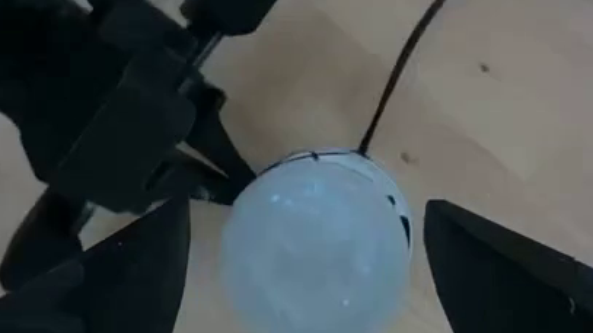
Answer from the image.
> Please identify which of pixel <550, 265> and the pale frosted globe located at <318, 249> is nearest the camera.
Pixel <550, 265>.
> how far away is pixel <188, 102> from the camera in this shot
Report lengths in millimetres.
Around 167 mm.
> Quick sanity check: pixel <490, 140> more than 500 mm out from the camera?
No.
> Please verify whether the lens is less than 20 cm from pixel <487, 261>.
Yes.
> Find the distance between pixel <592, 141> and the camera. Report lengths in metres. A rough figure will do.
Roughly 0.28 m.
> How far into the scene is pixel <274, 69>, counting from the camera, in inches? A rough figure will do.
It's roughly 12 in from the lens.
